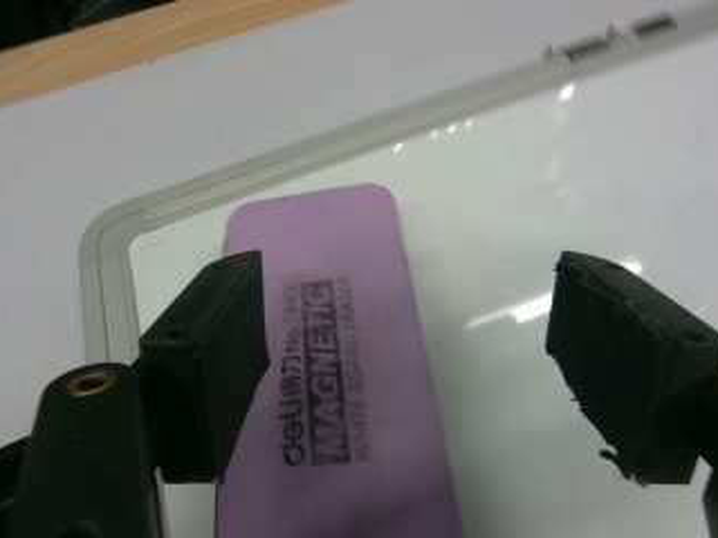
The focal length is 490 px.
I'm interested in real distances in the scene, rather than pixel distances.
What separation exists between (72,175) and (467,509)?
210mm

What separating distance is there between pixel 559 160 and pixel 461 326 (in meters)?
0.077

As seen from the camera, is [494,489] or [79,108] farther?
[79,108]

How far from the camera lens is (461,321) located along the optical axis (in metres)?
0.148

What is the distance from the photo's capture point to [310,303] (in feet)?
0.476

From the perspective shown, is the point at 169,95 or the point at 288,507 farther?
the point at 169,95

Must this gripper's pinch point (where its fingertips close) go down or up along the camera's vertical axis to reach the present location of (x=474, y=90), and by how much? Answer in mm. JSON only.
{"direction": "up", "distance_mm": 81}

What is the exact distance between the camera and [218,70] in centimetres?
24.8

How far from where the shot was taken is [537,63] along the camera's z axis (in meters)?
0.204

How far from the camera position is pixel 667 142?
0.175 metres

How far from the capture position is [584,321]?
90 millimetres

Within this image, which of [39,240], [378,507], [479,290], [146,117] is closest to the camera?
[378,507]

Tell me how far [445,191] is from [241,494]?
117mm

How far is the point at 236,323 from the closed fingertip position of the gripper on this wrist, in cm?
4.3

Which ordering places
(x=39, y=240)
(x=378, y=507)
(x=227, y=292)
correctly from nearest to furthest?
1. (x=227, y=292)
2. (x=378, y=507)
3. (x=39, y=240)

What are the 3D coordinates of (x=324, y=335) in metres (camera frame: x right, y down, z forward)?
(-0.010, 0.019, 0.139)

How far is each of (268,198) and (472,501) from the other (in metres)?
0.122

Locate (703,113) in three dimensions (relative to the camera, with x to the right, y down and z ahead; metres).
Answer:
(0.130, -0.059, 0.180)

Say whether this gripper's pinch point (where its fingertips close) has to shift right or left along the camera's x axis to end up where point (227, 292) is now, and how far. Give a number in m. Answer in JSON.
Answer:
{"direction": "left", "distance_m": 0.034}

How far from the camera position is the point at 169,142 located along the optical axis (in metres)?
0.222

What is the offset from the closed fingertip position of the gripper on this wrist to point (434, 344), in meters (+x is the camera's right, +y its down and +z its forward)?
(0.012, 0.015, 0.032)

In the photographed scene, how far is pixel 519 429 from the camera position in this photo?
13.0 centimetres

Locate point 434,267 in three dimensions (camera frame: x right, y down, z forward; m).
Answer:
(0.025, 0.000, 0.159)

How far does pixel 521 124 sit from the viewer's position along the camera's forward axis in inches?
7.40

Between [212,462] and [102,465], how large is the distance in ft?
0.076

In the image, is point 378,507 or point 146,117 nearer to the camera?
point 378,507

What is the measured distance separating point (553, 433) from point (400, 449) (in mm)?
42
